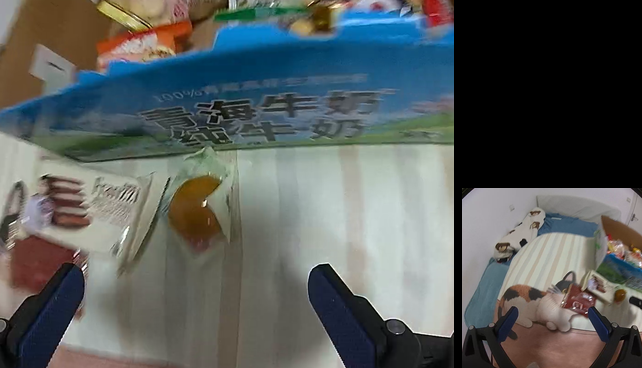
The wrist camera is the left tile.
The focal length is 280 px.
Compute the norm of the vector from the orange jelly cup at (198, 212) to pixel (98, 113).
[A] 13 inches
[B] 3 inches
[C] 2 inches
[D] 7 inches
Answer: [B] 3 inches
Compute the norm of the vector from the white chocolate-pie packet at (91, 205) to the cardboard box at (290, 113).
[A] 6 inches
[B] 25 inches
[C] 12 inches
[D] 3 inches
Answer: [A] 6 inches
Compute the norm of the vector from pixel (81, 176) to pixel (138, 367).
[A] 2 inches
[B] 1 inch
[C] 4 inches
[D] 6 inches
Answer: [D] 6 inches
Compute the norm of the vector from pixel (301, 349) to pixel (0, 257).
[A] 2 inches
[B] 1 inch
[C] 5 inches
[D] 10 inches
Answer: [D] 10 inches
